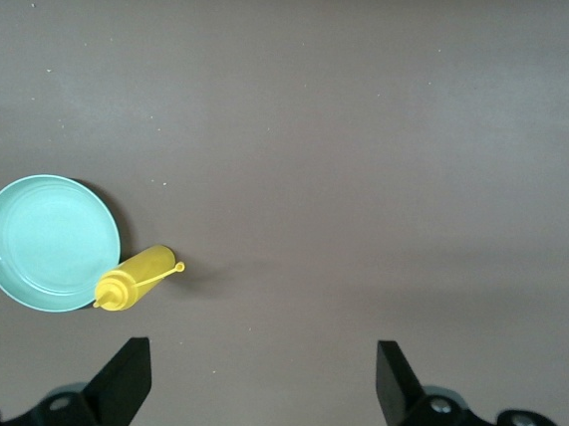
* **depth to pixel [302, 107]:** 53.5 centimeters
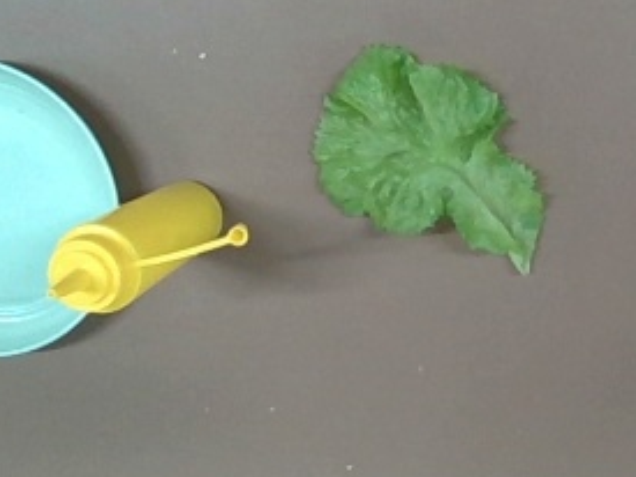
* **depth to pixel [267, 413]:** 63.4 centimeters
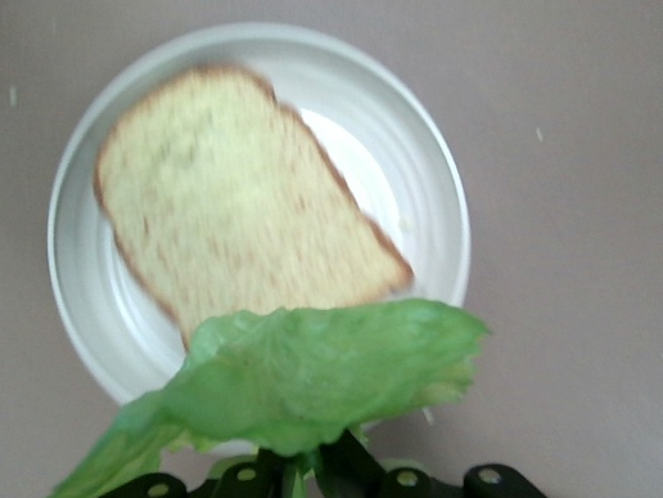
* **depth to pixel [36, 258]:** 26.6 centimeters
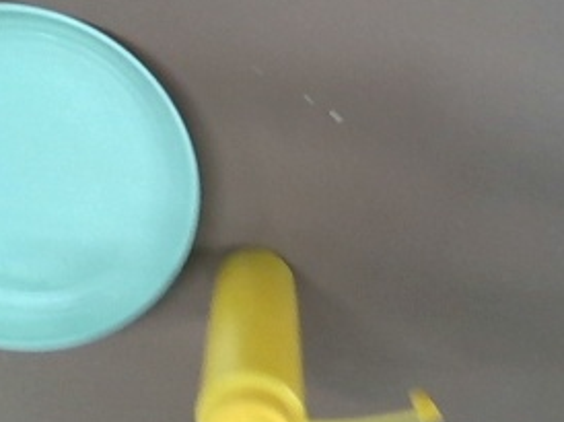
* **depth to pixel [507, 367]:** 51.0 centimeters
